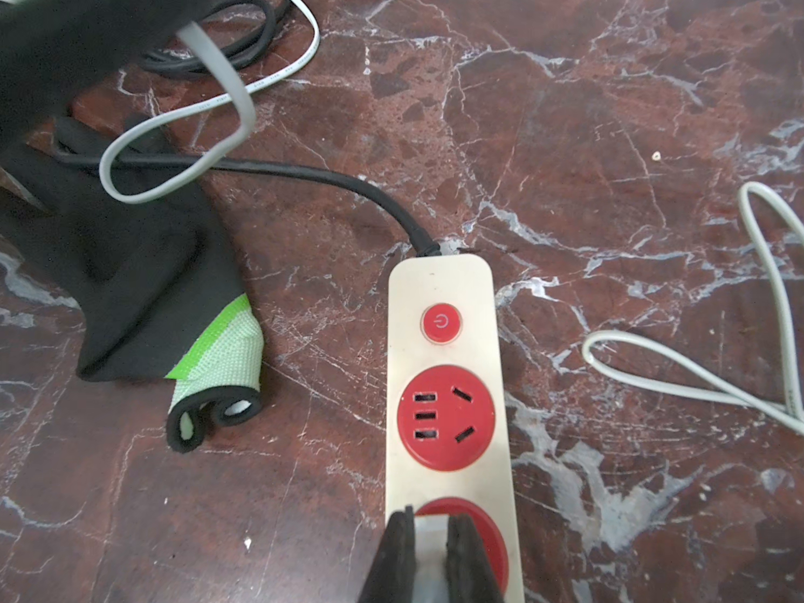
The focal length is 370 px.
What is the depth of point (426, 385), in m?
0.144
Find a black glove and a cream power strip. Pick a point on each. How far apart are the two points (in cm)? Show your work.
Black glove: at (143, 262), depth ~ 19.1 cm
Cream power strip: at (448, 462), depth ~ 13.4 cm
Gap across the image ~ 17.4 cm
Depth gap = 19.1 - 13.4 = 5.7 cm
Total distance = sqrt(gap across the image**2 + depth gap**2) = sqrt(17.4**2 + 5.7**2) = 18.3 cm
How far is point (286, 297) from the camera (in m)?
0.197
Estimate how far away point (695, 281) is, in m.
0.179
